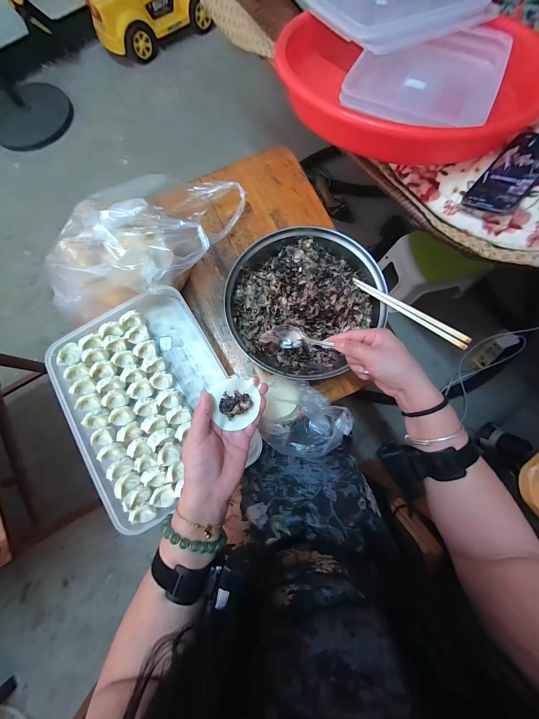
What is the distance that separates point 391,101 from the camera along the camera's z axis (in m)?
0.509

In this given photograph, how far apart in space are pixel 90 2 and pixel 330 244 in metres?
1.743

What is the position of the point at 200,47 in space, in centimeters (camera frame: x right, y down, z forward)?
(-34.6, -155.9, 129.9)

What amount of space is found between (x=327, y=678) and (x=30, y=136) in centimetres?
193.9

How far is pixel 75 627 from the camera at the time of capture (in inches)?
34.08

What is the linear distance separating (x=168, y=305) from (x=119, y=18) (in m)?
1.661

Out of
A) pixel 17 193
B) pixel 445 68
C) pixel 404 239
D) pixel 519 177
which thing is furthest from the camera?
pixel 17 193

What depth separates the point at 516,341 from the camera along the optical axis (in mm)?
925

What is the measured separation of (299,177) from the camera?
581mm

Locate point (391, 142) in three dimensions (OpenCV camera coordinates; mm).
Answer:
(232, -411, 492)

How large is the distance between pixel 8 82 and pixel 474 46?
1.801m

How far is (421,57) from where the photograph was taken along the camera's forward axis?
1.734 ft

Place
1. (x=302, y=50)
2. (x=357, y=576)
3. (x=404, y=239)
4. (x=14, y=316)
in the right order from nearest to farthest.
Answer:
(x=357, y=576), (x=302, y=50), (x=404, y=239), (x=14, y=316)

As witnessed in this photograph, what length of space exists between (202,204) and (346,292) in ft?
1.223

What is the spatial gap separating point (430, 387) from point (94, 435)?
1.631 feet

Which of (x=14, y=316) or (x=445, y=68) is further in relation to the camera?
(x=14, y=316)

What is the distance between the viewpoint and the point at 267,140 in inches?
54.53

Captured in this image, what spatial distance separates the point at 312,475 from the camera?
0.476m

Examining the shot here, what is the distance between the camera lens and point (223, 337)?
52.2 centimetres

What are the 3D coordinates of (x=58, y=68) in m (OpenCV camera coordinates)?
(-1.029, -1.420, 1.266)

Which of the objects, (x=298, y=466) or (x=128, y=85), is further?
(x=128, y=85)

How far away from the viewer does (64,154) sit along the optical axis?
1.203 meters

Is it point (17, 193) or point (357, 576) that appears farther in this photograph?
point (17, 193)
